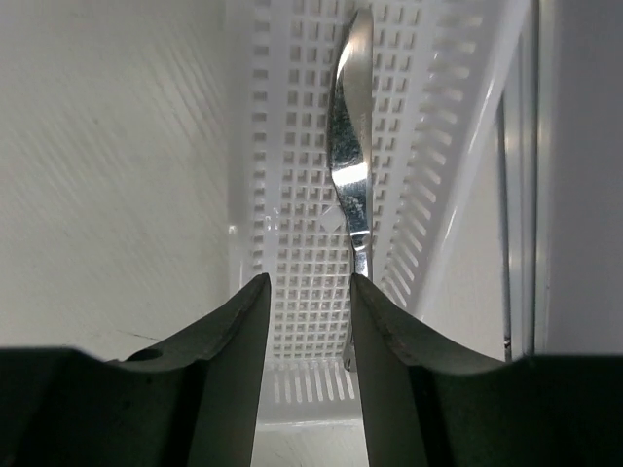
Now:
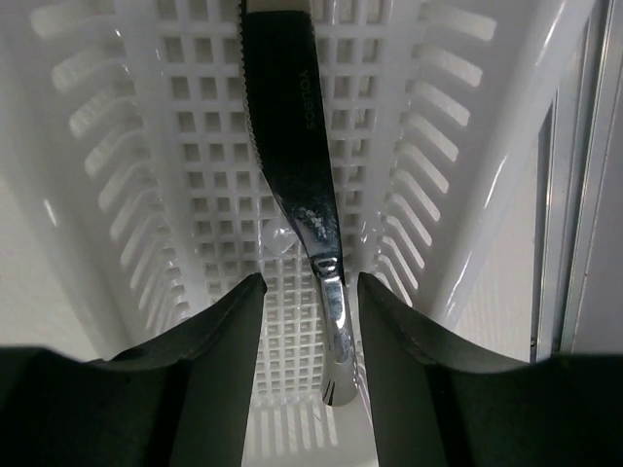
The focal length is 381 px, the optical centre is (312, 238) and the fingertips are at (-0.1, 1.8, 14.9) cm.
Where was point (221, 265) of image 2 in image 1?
[291, 237]
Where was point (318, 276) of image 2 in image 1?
[355, 247]
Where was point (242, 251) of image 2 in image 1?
[306, 227]
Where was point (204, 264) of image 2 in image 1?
[279, 236]
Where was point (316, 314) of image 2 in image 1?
[347, 284]
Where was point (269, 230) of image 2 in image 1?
[326, 213]
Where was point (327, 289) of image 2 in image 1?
[359, 257]
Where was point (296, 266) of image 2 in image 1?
[339, 242]
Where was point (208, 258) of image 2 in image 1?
[283, 232]
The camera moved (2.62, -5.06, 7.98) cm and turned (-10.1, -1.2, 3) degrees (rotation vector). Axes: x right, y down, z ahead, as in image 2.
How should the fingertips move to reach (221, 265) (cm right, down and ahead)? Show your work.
Match in image 1: (291, 237)
Lens distortion: small
Without the rotation = (291, 237) rotated by (10.1, 1.2, -3) degrees = (297, 170)
Shift in y = 170 − 265 = -95 px
Pixels from centre = 170 − 238 = -68 px
Depth = (focal length × move down − pixels from centre × move ahead) ÷ shift = (381 × (-5.06) − (-68) × 7.98) ÷ (-95) = (-1927.86 − (-542.64)) ÷ (-95) = -1385.22 ÷ (-95) = 14.6 cm
Right of the camera = (x − centre x) × depth ÷ focal length = (221 − 312) × 14.6 ÷ 381 = -3.5 cm
Down from the camera = (y − centre y) × depth ÷ focal length = (265 − 238) × 14.6 ÷ 381 = 1.0 cm
From the fingertips = (right, down, depth) − fingertips = (-3.5, 1.0, 14.6) − (-0.1, 1.8, 14.9) = (-3.4, -0.8, -0.3) cm
Between the fingers? maybe
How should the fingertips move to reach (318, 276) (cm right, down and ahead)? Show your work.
Match in image 1: (355, 247)
Lens distortion: small
Without the rotation = (355, 247) rotated by (10.1, 1.2, -3) degrees = (362, 177)
Shift in y = 177 − 276 = -99 px
Pixels from centre = 177 − 238 = -61 px
Depth = (focal length × move down − pixels from centre × move ahead) ÷ shift = (381 × (-5.06) − (-61) × 7.98) ÷ (-99) = (-1927.86 − (-486.78)) ÷ (-99) = -1441.08 ÷ (-99) = 14.6 cm
Right of the camera = (x − centre x) × depth ÷ focal length = (318 − 312) × 14.6 ÷ 381 = 0.2 cm
Down from the camera = (y − centre y) × depth ÷ focal length = (276 − 238) × 14.6 ÷ 381 = 1.5 cm
From the fingertips = (right, down, depth) − fingertips = (0.2, 1.5, 14.6) − (-0.1, 1.8, 14.9) = (0.3, -0.3, -0.3) cm
Between the fingers? yes
